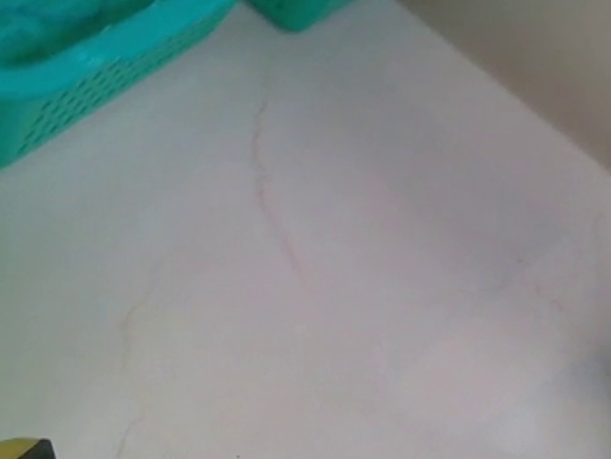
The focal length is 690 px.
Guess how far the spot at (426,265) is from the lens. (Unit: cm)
43 cm.
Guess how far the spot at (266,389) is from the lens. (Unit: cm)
34 cm.
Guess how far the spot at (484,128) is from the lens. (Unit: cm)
55 cm.
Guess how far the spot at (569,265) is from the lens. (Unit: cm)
49 cm.
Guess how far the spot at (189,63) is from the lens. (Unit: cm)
45 cm.
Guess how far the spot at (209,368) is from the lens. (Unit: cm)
33 cm.
